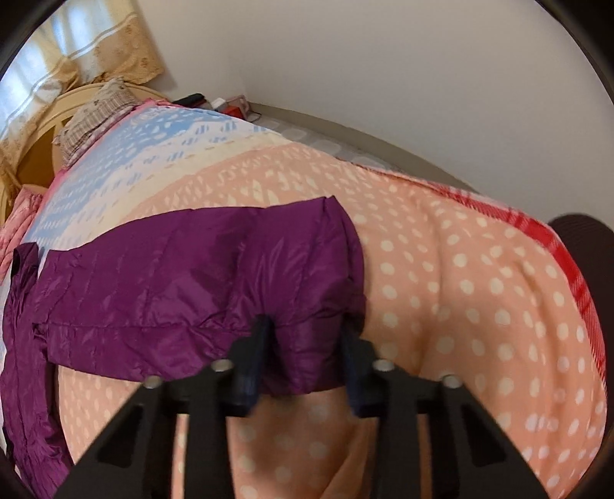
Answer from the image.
Operator: Not the pixel distance, the real one: how far is the surface at <392, 280> from the surface at <217, 337>? Use inches. Tell me briefly.
Robot: Roughly 4.5 inches.
Operator: How far off is the surface at <315, 171> from whoever took this picture? Use inches. Tell me briefly.
Robot: 10.3 inches or so.
Operator: Give the depth of the surface at <392, 280> relative to the camera. Use inches. Tell me briefly.
Robot: Close to 6.0 inches.
Operator: Distance between the surface at <369, 159> and the surface at <178, 364> please
Use inches. Tell me briefly.
Robot: Somewhere around 47.3 inches.
Operator: More than 1.7 inches between the camera and the surface at <234, 412>?
Robot: yes
Operator: need distance the surface at <315, 171> to the surface at <432, 86>
Use inches. Tell me briefly.
Robot: Somewhere around 28.2 inches.
Operator: Give the depth of the surface at <217, 337> relative to the camera. Use inches. Answer in a sentence.
Robot: The surface at <217, 337> sits about 4.3 inches away.
Operator: Which is nearer to the camera, would you say: the surface at <178, 364> or the surface at <432, 86>? Answer in a sentence.
Robot: That would be the surface at <178, 364>.
